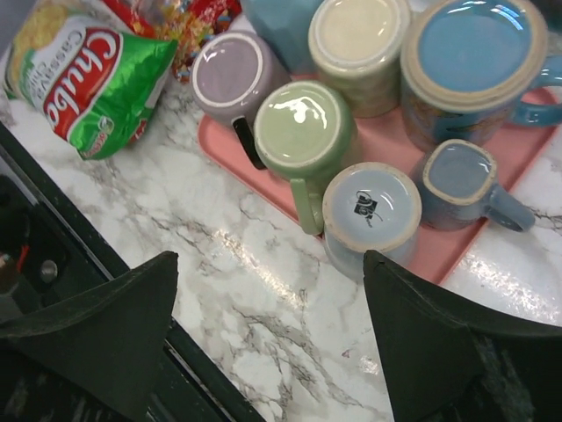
Query: Which side of the blue cup at (x=472, y=56) is the inner side, facing the green mug at (x=305, y=127), in the image, left or right?
Result: Left.
Query: To get the green mug at (x=305, y=127) sliding toward the blue cup at (x=472, y=56), which side of it do I hit, right or left, camera view?
Result: Left.
